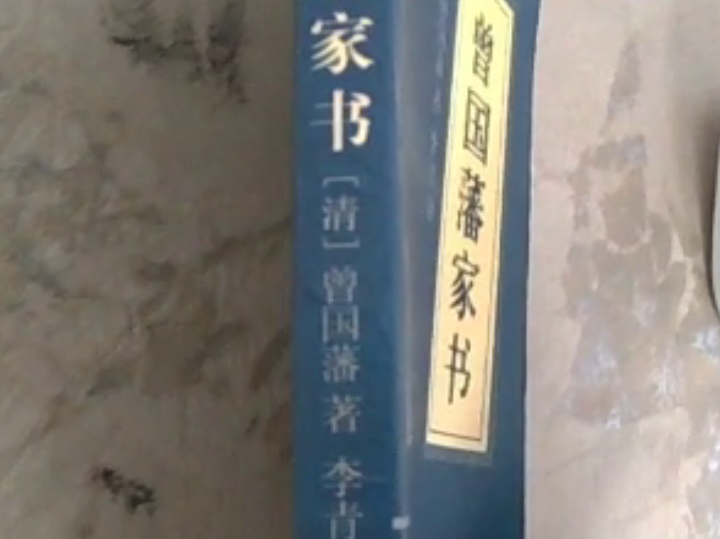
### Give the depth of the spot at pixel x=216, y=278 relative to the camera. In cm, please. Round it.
16 cm

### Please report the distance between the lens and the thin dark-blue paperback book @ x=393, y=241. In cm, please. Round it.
8 cm

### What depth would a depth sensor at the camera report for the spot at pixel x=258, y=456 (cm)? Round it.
16 cm

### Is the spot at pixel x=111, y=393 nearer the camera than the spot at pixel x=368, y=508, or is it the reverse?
The spot at pixel x=368, y=508

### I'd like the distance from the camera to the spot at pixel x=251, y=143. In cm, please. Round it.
17 cm

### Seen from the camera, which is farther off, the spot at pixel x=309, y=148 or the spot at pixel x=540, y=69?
The spot at pixel x=540, y=69

